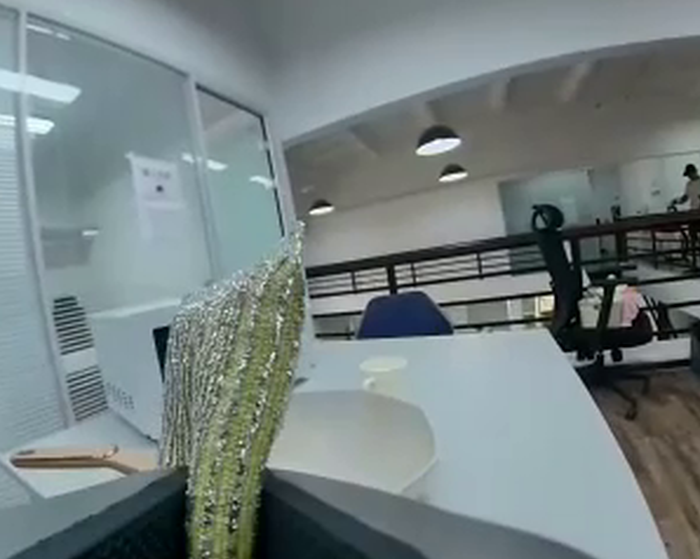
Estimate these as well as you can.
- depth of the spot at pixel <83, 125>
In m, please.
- I'd say 1.175 m.
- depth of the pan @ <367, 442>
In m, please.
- I'd say 0.468 m.
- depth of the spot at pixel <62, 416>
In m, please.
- I'd say 0.939 m.
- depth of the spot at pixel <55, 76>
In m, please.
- I'd say 1.040 m.
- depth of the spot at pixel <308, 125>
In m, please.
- I'd say 2.875 m.
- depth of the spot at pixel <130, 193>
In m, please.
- I'd say 1.400 m.
